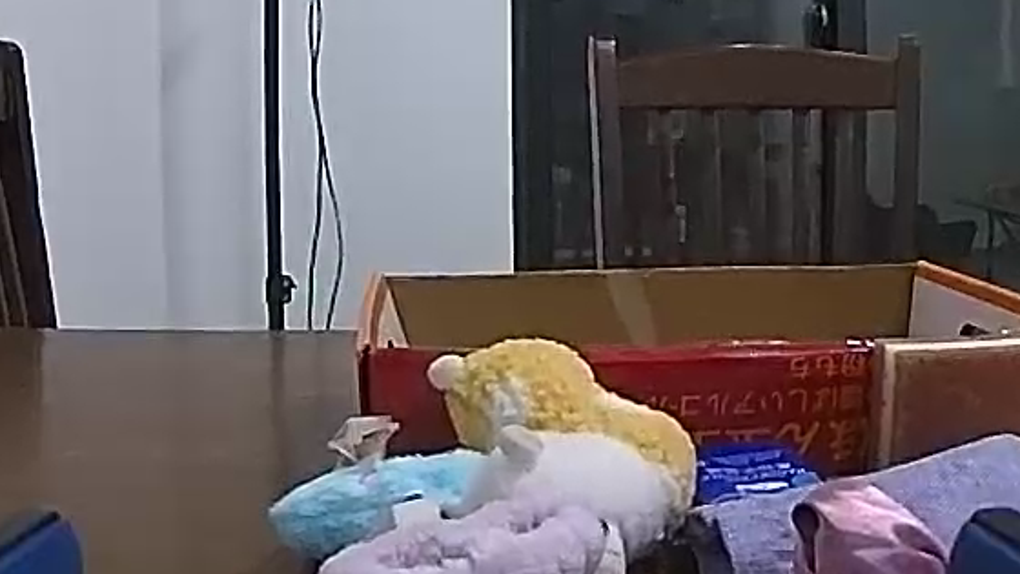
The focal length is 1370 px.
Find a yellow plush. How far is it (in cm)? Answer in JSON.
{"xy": [529, 381], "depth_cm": 50.3}
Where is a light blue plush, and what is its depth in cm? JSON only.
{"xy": [408, 480], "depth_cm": 46.5}
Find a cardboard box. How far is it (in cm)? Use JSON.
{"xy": [864, 365], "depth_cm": 56.6}
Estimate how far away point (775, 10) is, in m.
2.420
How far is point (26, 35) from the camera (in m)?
1.553
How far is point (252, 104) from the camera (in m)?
2.250
